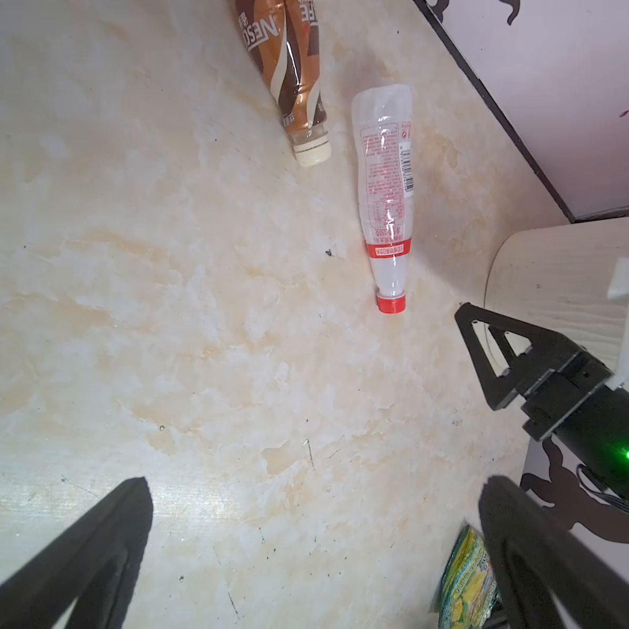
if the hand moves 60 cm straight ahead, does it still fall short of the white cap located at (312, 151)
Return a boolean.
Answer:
False
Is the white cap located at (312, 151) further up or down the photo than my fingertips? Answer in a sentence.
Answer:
In the photo, the white cap located at (312, 151) appears further up.
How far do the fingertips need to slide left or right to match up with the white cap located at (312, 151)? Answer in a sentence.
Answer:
Laterally, the white cap located at (312, 151) lies away from the gripper tips by 0.4 cm to the right.
